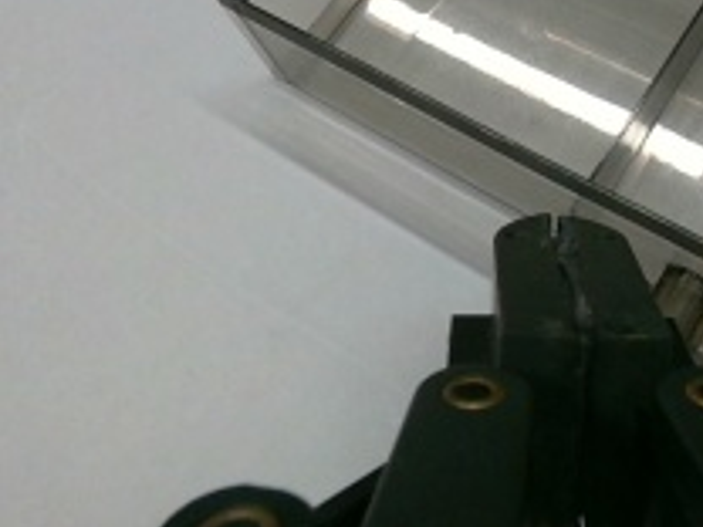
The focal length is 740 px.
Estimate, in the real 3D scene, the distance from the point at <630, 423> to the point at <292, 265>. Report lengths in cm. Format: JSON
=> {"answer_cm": 9.1}
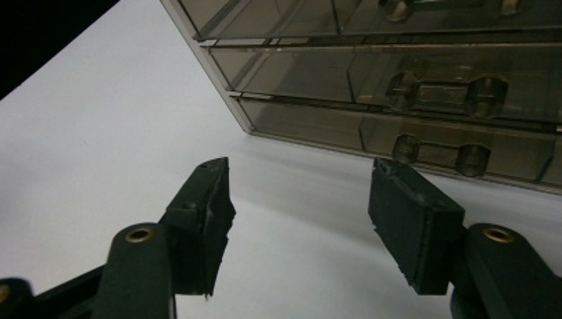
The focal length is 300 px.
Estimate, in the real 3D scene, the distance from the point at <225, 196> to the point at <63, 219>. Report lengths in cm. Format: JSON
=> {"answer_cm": 19.6}
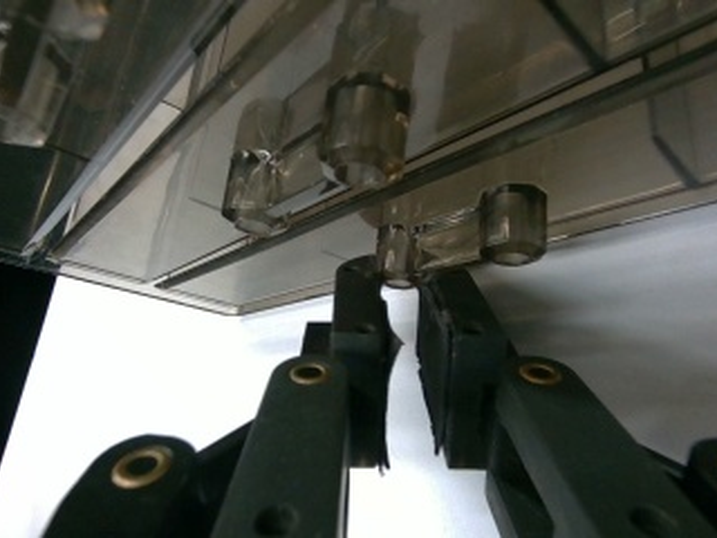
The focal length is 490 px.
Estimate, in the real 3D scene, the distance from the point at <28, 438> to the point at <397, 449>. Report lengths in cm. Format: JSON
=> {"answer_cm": 45.9}
